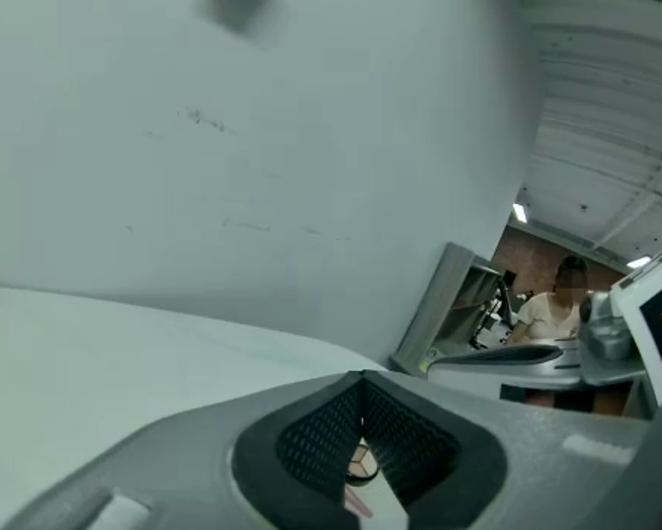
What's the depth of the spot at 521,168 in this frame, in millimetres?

Somewhere near 1251 mm.

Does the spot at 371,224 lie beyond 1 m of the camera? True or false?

False.

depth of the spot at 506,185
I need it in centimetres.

I'd say 114.4 cm.

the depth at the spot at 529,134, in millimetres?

The spot at 529,134 sits about 1133 mm away.

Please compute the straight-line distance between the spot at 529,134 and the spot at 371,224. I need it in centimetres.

The distance is about 165.3 cm.

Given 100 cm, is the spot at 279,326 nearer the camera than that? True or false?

True.

